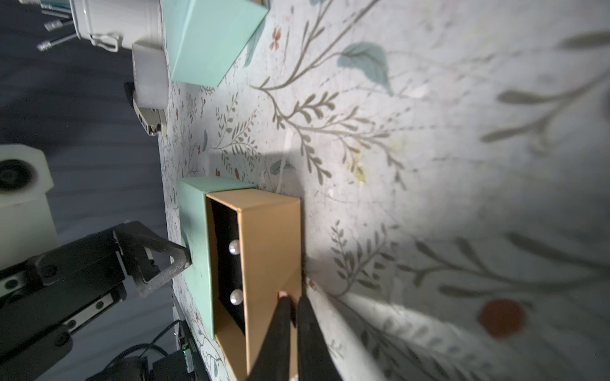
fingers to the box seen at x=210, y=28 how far 145 millimetres
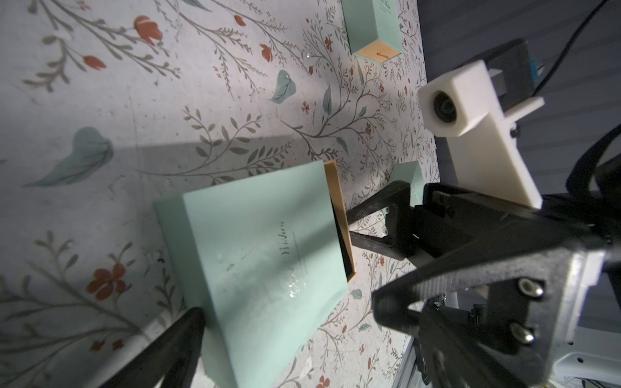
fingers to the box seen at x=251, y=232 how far 43 millimetres
